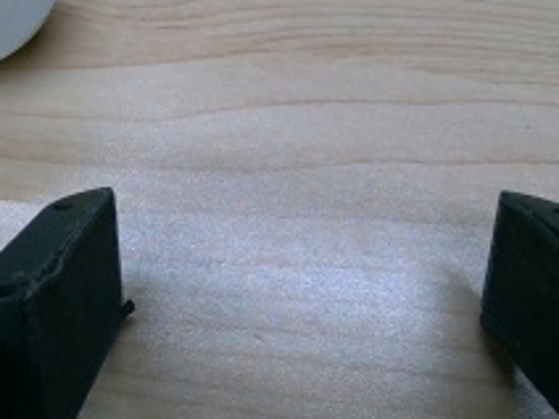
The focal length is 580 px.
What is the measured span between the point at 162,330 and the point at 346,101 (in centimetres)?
6.4

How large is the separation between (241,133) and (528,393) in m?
0.074

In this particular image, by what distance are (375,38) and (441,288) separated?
0.064 meters

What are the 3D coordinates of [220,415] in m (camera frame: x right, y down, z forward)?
(-0.010, 0.035, 0.096)

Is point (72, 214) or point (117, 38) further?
point (117, 38)

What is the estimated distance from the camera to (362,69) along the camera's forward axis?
134 millimetres

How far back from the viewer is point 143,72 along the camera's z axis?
131mm

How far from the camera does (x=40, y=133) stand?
4.80 inches

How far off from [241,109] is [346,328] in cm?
5.3

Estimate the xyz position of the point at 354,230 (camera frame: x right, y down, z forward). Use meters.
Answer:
(0.015, 0.004, 0.114)

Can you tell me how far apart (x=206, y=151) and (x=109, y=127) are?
0.073 ft

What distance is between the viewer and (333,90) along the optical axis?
130mm

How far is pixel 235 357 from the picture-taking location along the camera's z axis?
101mm

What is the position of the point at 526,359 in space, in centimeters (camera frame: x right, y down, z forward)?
(3.5, 2.1, 8.2)

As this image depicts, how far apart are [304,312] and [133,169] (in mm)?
46

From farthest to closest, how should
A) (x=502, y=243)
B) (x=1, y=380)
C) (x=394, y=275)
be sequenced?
1. (x=394, y=275)
2. (x=502, y=243)
3. (x=1, y=380)

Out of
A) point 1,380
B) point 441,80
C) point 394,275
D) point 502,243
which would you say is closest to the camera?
point 1,380

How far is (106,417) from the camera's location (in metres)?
0.095

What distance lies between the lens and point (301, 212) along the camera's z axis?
115 mm

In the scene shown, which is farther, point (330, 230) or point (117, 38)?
point (117, 38)

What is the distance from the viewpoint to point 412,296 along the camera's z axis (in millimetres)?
108

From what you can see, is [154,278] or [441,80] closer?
[154,278]

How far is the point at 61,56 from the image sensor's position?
0.434 feet
